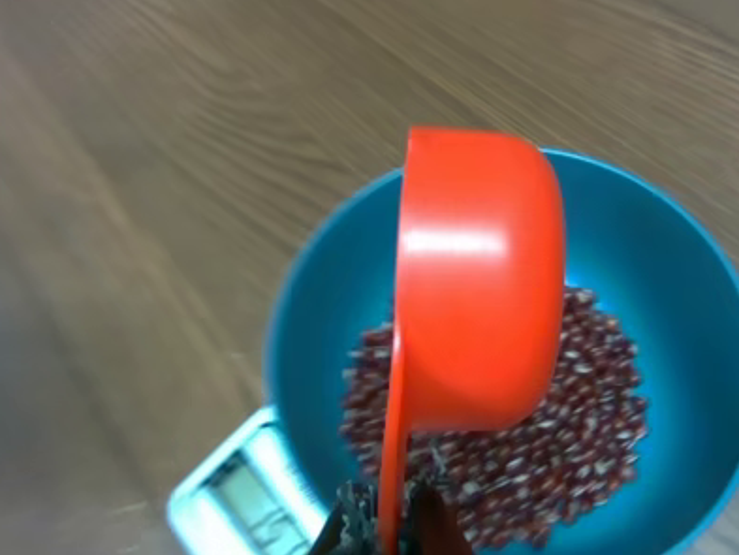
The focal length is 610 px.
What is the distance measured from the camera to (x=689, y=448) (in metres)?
0.21

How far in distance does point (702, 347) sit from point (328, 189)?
24.0 centimetres

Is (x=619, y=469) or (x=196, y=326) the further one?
(x=196, y=326)

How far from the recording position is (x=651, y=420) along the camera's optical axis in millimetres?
239

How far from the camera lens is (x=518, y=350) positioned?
0.325ft

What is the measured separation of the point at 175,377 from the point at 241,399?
42 millimetres

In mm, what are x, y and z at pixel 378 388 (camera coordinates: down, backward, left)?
(47, -256, -4)

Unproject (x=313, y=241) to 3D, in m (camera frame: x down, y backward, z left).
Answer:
(-0.014, -0.241, 0.022)

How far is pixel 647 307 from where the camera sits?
24.9 centimetres

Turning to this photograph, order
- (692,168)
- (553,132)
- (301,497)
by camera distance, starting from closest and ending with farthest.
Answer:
(301,497)
(692,168)
(553,132)

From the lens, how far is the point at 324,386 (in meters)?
0.25

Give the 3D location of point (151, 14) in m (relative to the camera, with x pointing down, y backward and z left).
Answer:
(-0.215, -0.513, 0.177)

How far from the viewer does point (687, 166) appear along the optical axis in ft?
1.16

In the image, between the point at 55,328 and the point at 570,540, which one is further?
the point at 55,328

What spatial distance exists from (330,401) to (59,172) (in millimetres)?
299

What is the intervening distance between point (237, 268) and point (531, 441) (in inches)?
8.12

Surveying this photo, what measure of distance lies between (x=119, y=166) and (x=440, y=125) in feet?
0.72

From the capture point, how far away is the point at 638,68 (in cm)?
39.8

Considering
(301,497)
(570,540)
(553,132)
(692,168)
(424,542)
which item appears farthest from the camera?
(553,132)

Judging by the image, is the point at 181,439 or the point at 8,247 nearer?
the point at 181,439

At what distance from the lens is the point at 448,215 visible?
10.0cm

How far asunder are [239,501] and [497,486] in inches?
4.79

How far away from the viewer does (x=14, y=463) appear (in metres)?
0.33
